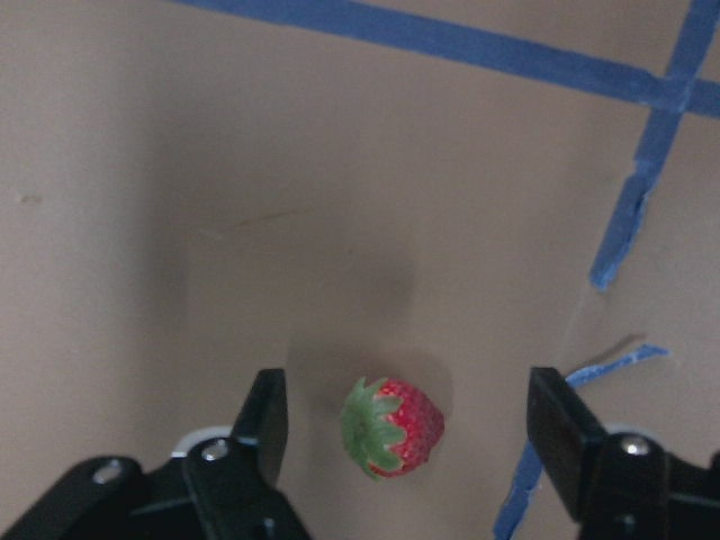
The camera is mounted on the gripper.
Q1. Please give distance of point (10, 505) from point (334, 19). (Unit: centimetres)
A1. It's about 22.0 cm.

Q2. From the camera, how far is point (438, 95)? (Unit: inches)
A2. It's about 6.2 in away.

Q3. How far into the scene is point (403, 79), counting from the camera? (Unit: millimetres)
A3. Close to 155 mm.

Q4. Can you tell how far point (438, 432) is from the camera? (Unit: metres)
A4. Depth: 0.179 m.

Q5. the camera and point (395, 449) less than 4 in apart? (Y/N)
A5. N

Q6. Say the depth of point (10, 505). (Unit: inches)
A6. I'd say 8.2 in.

